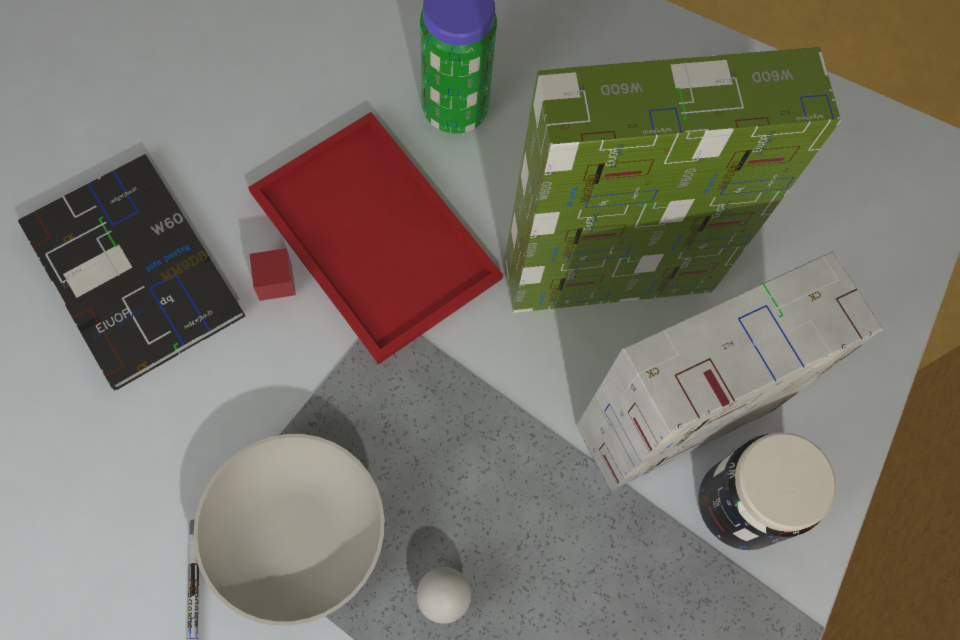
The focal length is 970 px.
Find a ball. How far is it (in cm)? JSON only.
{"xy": [443, 595], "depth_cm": 73.8}
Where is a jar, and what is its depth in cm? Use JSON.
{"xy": [457, 62], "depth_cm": 81.0}
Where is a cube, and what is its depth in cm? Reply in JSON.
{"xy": [272, 274], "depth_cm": 83.3}
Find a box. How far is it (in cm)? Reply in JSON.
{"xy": [658, 172], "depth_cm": 63.9}
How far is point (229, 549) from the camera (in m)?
0.77
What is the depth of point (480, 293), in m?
0.87
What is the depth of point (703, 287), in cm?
86.5
